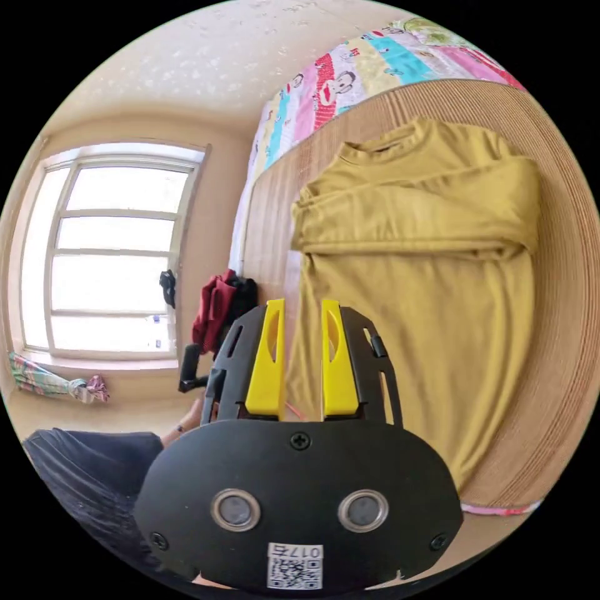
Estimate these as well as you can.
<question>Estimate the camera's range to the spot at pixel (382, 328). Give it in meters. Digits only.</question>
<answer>0.278</answer>
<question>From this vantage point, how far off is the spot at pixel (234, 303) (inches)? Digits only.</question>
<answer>25.8</answer>
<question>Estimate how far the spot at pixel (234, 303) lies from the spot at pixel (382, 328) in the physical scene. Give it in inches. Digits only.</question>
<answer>21.4</answer>
